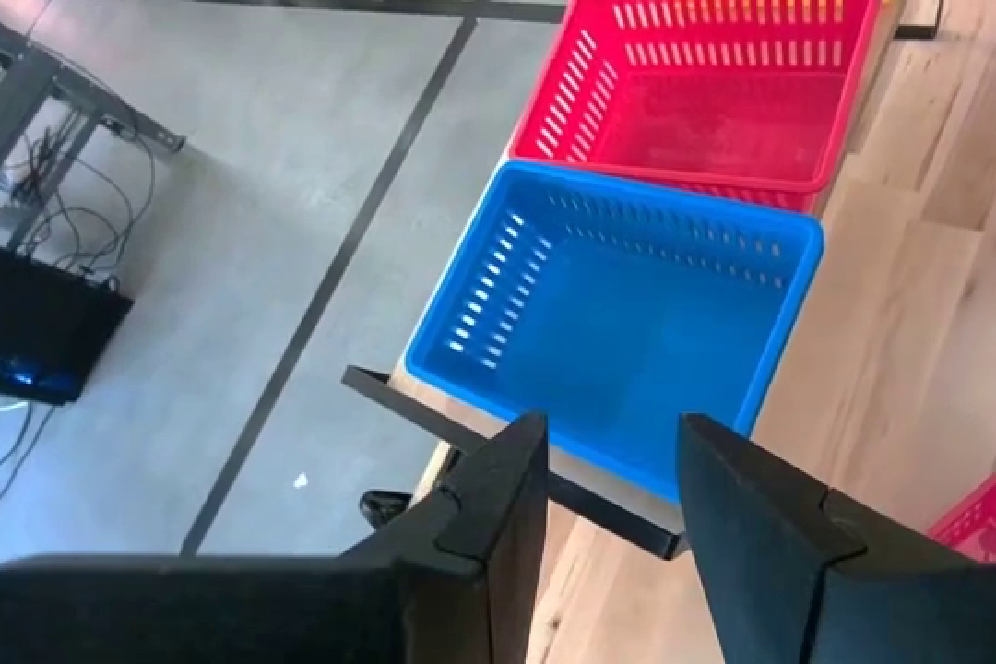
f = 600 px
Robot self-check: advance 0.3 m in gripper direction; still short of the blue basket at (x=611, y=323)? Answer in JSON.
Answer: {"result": false}
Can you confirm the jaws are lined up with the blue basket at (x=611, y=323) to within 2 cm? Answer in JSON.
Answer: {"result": false}
